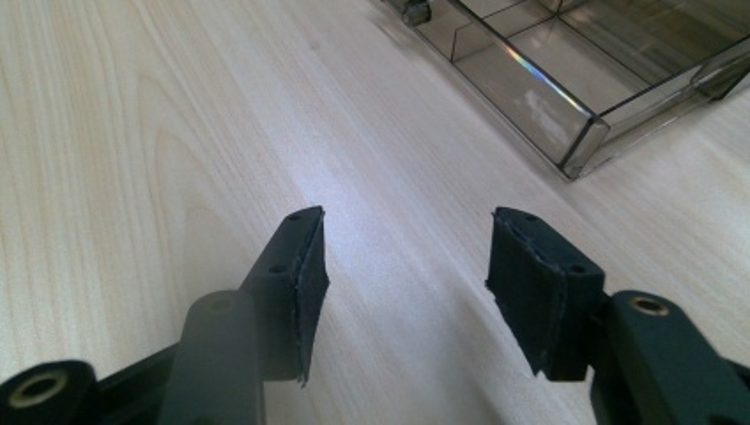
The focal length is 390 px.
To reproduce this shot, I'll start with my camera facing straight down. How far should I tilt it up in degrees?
about 31 deg
